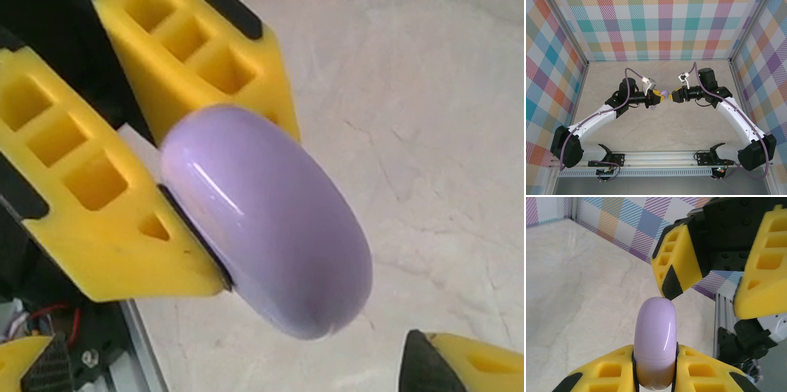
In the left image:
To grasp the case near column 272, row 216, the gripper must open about 2.4 centimetres.
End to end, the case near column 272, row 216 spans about 4.6 centimetres.
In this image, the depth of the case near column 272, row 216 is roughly 10.4 centimetres.
